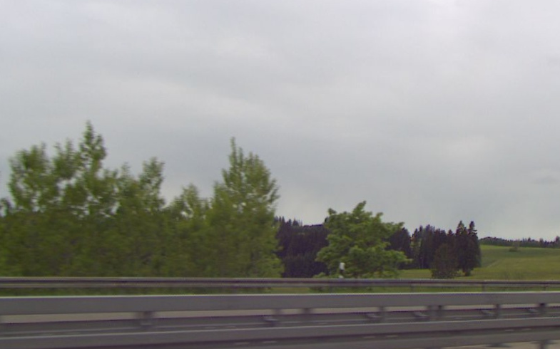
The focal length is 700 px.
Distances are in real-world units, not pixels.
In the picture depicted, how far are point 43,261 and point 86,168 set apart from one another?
13.0ft

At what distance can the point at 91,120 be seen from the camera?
28.4 metres

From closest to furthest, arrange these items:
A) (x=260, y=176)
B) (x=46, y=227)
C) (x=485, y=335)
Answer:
1. (x=485, y=335)
2. (x=46, y=227)
3. (x=260, y=176)

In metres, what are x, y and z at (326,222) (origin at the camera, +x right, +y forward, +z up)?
(2.57, 38.88, -2.58)

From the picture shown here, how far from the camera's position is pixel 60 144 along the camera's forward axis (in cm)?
2670

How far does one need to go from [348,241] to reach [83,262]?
16939 mm

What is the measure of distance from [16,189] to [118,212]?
401cm

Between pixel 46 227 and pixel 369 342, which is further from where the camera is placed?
pixel 46 227

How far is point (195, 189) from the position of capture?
108ft

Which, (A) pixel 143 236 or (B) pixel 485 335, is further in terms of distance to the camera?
(A) pixel 143 236

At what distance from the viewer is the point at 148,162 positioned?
2892 cm

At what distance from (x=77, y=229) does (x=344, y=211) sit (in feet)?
53.6

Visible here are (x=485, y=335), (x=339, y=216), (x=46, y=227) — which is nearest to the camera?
(x=485, y=335)

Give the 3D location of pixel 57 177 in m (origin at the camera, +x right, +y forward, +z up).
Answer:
(-8.21, 26.17, -0.14)

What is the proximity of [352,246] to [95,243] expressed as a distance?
17071mm

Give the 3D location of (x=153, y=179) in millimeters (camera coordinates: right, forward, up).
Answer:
(-5130, 28658, -204)

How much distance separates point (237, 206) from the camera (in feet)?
101

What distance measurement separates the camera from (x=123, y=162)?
2772 cm

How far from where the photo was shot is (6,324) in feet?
29.0

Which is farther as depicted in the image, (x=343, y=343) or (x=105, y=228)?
(x=105, y=228)

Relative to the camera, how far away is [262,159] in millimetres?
31217

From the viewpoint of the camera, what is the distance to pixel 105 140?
28493mm

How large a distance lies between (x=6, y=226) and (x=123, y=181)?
464 centimetres
